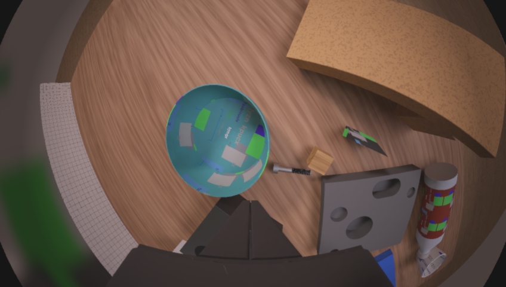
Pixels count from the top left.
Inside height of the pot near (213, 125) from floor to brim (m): 0.050 m
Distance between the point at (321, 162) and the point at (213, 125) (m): 0.151 m
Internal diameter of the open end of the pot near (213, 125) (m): 0.128 m
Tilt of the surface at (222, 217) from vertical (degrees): 90 degrees
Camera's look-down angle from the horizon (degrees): 73 degrees
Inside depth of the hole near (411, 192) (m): 0.006 m
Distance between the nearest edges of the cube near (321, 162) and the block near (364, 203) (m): 0.010 m
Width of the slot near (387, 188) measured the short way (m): 0.027 m
